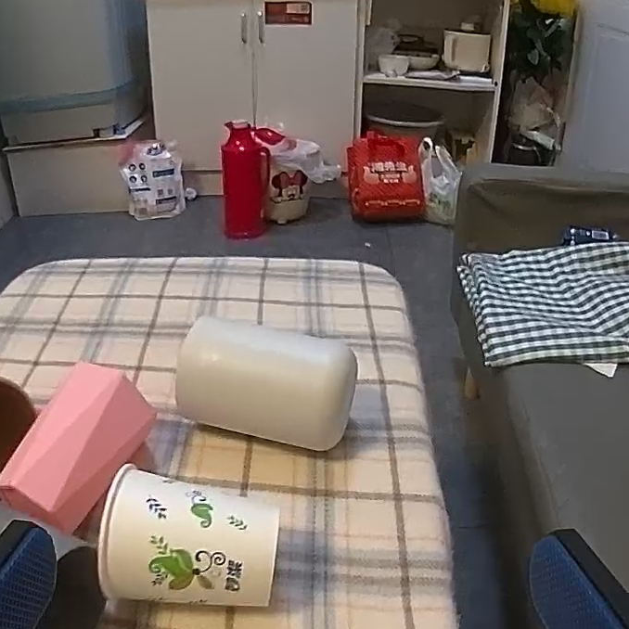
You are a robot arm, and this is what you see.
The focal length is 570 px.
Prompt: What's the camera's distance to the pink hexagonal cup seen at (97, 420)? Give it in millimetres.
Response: 315 millimetres

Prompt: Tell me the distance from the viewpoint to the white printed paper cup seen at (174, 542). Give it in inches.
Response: 9.8 inches

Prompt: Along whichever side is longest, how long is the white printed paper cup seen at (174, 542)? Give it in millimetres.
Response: 82 millimetres

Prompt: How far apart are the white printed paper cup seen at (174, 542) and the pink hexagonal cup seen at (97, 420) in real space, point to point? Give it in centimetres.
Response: 10.1 centimetres

